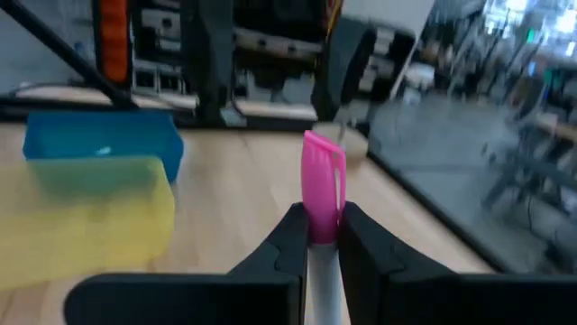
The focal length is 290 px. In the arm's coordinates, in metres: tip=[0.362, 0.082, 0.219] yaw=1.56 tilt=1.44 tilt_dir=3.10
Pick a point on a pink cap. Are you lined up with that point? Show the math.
Pink cap: pixel (322, 184)
Spot straight below the gripper: (318, 212)
Gap right in the image ~ -0.005 m
Gap up in the image ~ -0.011 m (measured parallel to the ground, though from here the point appears above the landing spot)
Image right, in the arm's axes = (cos(yaw), sin(yaw)) = (cos(1.56), sin(1.56)) = (0.011, 1.000)
Image up, in the arm's axes = (-sin(yaw), cos(yaw)) = (-1.000, 0.011)
Move = gap right * image right + gap up * image up = -0.005 * (0.011, 1.000) + (-0.011) * (-1.000, 0.011) = (0.011, -0.005) m
Goal = tip + move = (0.362, 0.082) + (0.011, -0.005) = (0.373, 0.077) m
Distance to move = sqrt(0.011**2 + (-0.005)**2) = 0.012 m
Lined up (within 0.02 m)? 0.012 < 0.02, so yes
